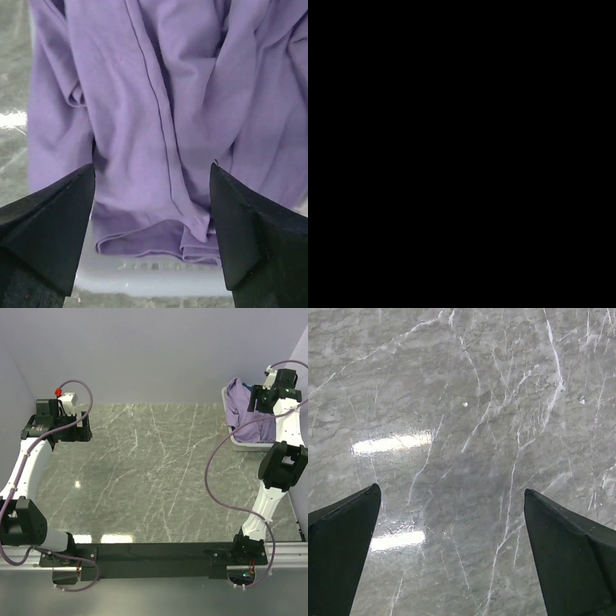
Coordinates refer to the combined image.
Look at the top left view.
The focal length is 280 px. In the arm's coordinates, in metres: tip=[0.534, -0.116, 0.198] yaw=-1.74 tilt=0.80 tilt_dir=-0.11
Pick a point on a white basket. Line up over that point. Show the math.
White basket: at (141, 277)
Going straight down, the gripper lands at: (158, 157)
Error right in the picture ≈ -0.019 m
Error up in the picture ≈ -0.111 m
Picture right, in the arm's axes = (cos(yaw), sin(yaw)) = (cos(-1.74), sin(-1.74)) = (-0.168, -0.986)
Picture up, in the arm's axes = (-sin(yaw), cos(yaw)) = (0.986, -0.168)
Move = error right × picture right + error up × picture up = -0.019 × (-0.168, -0.986) + (-0.111) × (0.986, -0.168) = (-0.106, 0.037) m
New position = tip + move = (0.534, -0.116) + (-0.106, 0.037) = (0.428, -0.079) m
Length of the move = √((-0.106)² + 0.037²) = 0.112 m
Lined up before moving (within 0.02 m)? 0.112 ≥ 0.02, so no
